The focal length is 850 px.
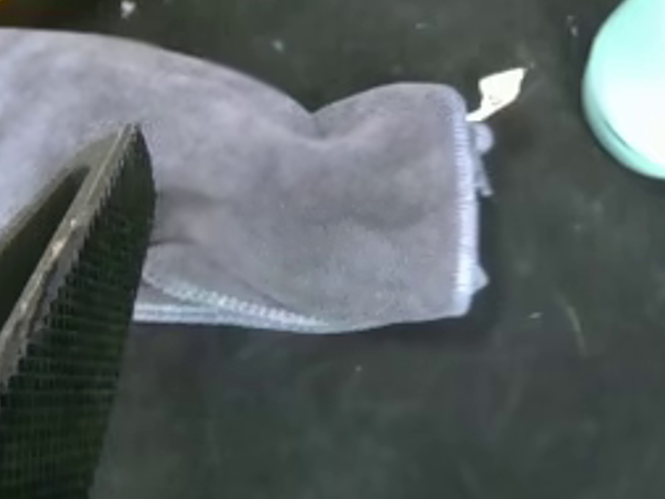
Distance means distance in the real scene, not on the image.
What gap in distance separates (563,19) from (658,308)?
0.403ft

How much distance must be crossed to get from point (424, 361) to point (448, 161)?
72mm

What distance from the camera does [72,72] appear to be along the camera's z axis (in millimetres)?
255

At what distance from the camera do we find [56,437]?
0.09 meters

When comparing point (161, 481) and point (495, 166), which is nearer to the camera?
point (161, 481)

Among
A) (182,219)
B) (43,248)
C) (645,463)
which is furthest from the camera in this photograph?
(645,463)

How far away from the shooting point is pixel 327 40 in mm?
318

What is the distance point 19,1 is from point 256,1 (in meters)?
0.08

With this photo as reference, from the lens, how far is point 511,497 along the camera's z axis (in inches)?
11.14

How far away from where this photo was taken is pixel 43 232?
10.2cm

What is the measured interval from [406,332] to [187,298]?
74 millimetres

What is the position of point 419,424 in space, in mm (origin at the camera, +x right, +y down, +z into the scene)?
(29, 57, 287)

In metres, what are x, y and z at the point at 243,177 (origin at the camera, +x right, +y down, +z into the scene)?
(-0.026, -0.022, 0.257)

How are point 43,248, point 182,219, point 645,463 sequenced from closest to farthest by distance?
point 43,248, point 182,219, point 645,463

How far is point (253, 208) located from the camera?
0.26m

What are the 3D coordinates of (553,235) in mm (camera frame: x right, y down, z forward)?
(82, -6, 311)

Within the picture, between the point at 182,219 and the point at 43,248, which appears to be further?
the point at 182,219

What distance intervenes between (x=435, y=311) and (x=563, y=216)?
81 mm

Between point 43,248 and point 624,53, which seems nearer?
point 43,248

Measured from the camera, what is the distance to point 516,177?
31.5 cm

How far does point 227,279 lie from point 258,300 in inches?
0.48

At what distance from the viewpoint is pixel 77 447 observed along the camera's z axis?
0.329 feet

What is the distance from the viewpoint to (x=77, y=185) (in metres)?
0.11
